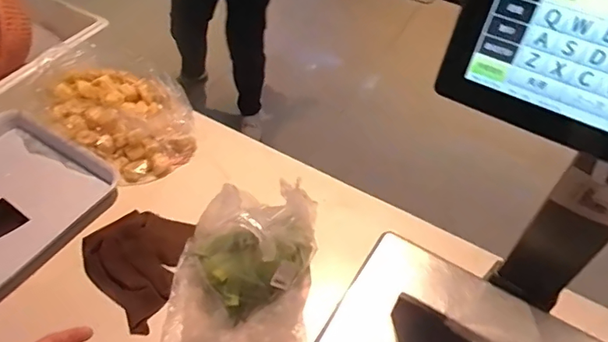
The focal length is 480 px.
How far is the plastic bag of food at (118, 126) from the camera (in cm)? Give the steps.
Edge pixels: (43, 118), (193, 118)
True size ≈ 27.5 cm
Apparent size = 193 − 43 = 150 px
Depth = focal length × true size ÷ apparent size = 480 × 27.5 ÷ 150 = 88.0 cm
